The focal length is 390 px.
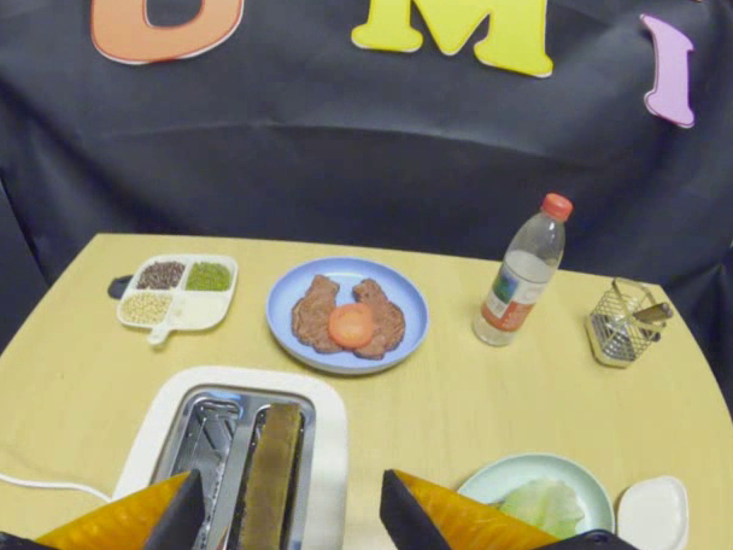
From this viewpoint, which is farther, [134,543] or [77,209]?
[77,209]

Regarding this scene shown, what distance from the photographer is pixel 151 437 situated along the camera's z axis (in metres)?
0.168

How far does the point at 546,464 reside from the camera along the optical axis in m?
0.326

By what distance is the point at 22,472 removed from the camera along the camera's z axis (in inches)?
8.84

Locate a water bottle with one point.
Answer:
[521,274]

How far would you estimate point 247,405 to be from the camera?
203 millimetres

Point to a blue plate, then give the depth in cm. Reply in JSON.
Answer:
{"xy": [286, 294], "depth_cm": 50.6}

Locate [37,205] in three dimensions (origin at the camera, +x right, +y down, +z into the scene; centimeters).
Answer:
(-66.8, -19.4, 58.2)

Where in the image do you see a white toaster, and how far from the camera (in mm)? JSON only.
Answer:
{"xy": [328, 437], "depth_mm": 196}

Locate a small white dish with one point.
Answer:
[654,515]

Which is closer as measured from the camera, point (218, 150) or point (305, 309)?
point (305, 309)

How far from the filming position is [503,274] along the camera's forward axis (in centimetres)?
45.2

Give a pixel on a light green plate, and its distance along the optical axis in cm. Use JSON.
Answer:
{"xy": [533, 462], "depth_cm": 32.8}

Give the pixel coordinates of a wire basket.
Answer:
(626,322)

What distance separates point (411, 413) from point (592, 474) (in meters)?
0.230

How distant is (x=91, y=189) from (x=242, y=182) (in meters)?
0.313

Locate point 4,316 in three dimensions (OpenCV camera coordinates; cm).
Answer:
(-71.8, 7.4, 51.9)

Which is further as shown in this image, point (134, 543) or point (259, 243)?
point (259, 243)

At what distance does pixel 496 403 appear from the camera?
42.3 cm

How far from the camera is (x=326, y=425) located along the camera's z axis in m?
0.203

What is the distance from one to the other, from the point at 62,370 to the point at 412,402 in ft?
1.385

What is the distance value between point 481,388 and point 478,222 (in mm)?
434

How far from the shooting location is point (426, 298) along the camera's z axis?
56.6 cm
